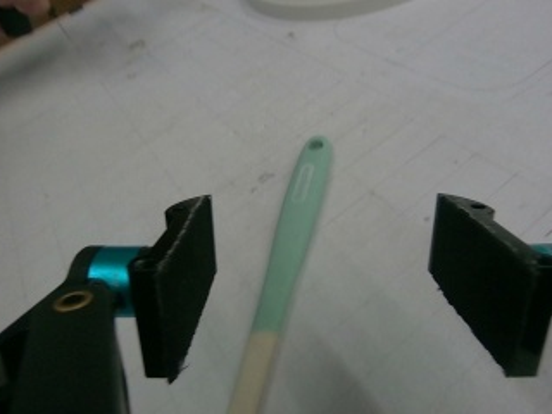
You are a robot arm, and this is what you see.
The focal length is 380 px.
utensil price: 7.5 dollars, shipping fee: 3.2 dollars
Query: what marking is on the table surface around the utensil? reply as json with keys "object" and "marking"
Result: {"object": "table surface", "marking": "faint lines and scuffs"}
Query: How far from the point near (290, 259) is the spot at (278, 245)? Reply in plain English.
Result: Around 10 mm.
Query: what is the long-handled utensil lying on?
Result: a whitish, scuffed surface
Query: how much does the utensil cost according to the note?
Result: the utensil costs 7.5 dollars.
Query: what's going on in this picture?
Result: a green and cream handled utensil lies on a scuffed white surface between two black gripper fingers.
